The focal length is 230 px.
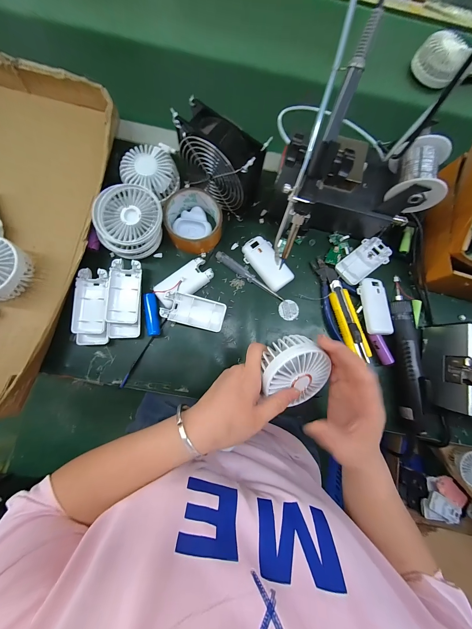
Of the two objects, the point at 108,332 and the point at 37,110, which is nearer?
the point at 108,332

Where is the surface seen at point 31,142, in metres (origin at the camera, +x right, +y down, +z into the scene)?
(-0.360, -0.303, 0.413)

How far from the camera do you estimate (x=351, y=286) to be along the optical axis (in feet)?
1.271

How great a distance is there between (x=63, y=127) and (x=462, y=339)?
74.6cm

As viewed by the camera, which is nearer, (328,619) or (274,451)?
(328,619)

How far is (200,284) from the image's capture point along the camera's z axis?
0.371 m

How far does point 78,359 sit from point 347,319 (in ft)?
1.383

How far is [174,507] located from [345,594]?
0.518 feet

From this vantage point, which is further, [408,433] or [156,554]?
[408,433]

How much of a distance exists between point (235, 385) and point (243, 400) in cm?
1.8

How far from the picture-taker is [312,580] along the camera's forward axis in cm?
19.8

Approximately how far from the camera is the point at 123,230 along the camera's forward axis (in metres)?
0.336

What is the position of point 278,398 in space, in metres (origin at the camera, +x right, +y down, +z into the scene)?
(0.048, 0.094, 0.262)

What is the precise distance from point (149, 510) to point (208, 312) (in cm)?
24.4

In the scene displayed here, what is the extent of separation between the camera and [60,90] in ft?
1.236

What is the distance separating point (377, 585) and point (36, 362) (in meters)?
0.449

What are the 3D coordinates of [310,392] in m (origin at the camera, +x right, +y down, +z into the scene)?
(0.095, 0.100, 0.299)

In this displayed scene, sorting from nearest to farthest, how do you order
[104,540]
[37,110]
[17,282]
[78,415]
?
[104,540] < [17,282] < [37,110] < [78,415]

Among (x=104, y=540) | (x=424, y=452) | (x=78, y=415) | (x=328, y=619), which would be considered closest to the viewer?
(x=328, y=619)

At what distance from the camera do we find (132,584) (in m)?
0.165

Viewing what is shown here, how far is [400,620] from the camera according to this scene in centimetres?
18.9

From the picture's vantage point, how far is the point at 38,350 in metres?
0.309

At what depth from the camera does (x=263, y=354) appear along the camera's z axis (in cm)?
28.0
